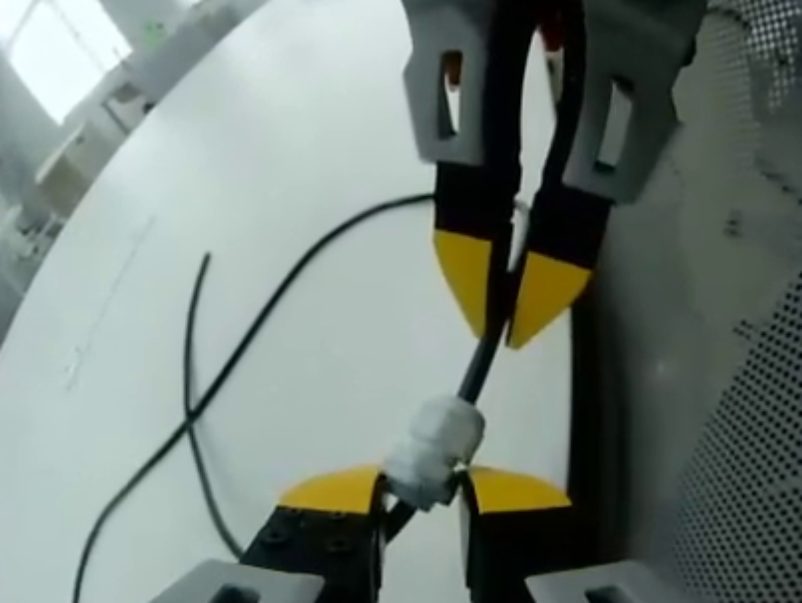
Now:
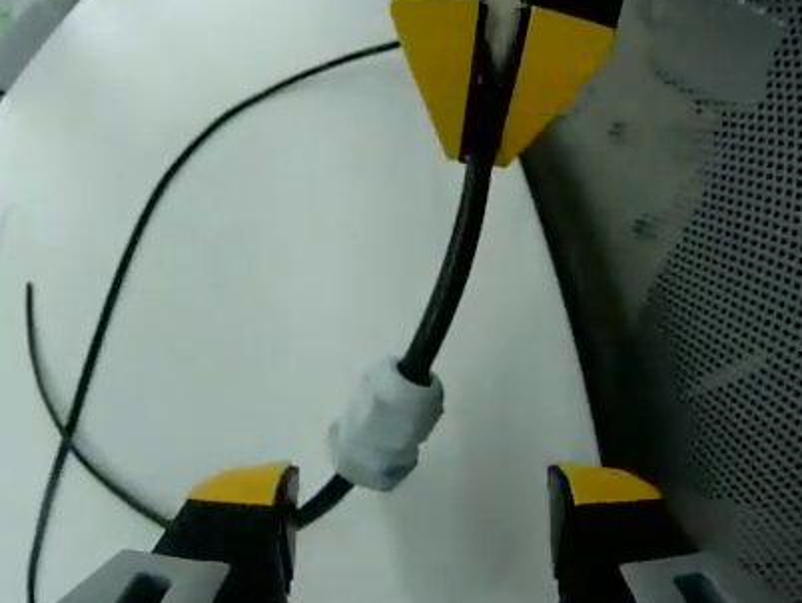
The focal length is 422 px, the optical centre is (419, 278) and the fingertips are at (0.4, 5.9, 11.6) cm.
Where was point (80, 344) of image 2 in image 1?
[223, 350]
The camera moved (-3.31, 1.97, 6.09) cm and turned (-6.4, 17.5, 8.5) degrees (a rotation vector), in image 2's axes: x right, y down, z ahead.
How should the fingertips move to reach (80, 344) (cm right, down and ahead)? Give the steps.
Match in image 1: (223, 350)
Lens distortion: too large to triangulate
Depth: about 21.7 cm
Right of the camera: about -23.1 cm
Down from the camera: about 4.5 cm
Offset = (right, down, depth) - fingertips = (-23.1, 4.5, 21.7) - (0.4, 5.9, 11.6) = (-23.5, -1.4, 10.1) cm
Between the fingers? no
